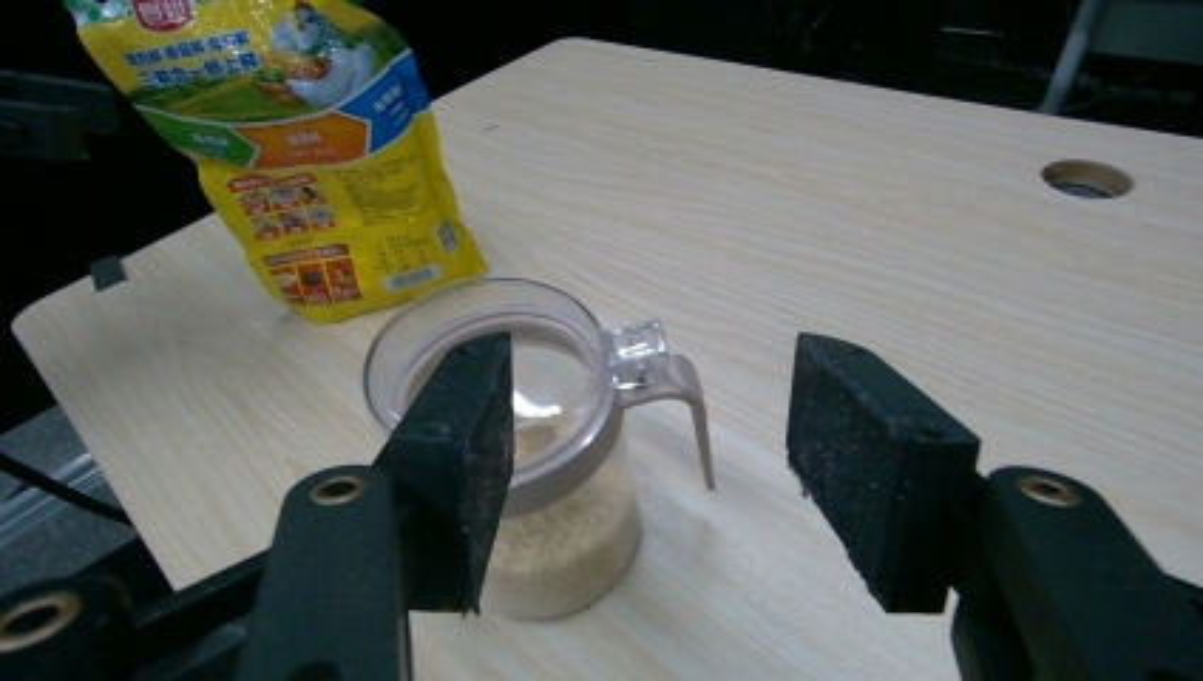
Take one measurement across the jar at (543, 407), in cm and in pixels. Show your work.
Real size ≈ 12.4 cm
Opposite edges: (473, 281), (629, 561)
Size in pixels = sqrt((629 - 473)^2 + (561 - 281)^2) = 321 px
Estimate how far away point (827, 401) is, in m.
0.089
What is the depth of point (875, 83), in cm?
173.3
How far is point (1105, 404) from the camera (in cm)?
27.5
